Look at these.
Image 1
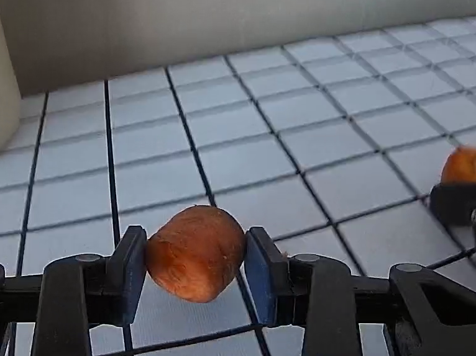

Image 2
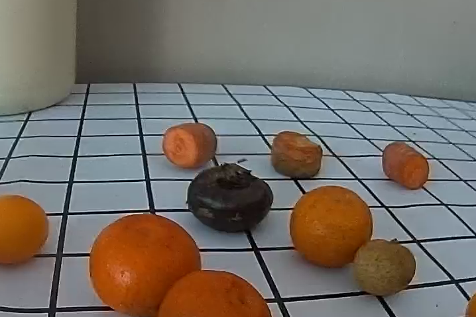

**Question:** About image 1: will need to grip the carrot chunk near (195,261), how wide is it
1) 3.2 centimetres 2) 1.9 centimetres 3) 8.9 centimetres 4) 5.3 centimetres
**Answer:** 1) 3.2 centimetres

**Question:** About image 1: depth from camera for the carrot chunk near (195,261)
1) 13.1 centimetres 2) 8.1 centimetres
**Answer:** 1) 13.1 centimetres

